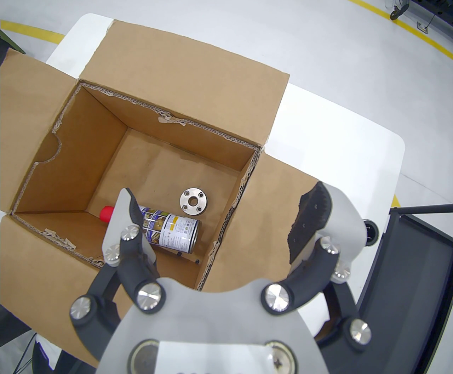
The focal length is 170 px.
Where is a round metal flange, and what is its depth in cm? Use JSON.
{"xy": [192, 200], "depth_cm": 36.4}
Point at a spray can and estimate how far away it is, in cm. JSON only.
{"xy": [165, 230], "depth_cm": 30.4}
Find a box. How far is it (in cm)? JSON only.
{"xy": [161, 114], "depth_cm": 24.9}
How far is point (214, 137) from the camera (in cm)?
25.6
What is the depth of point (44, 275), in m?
0.203
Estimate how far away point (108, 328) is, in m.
0.060
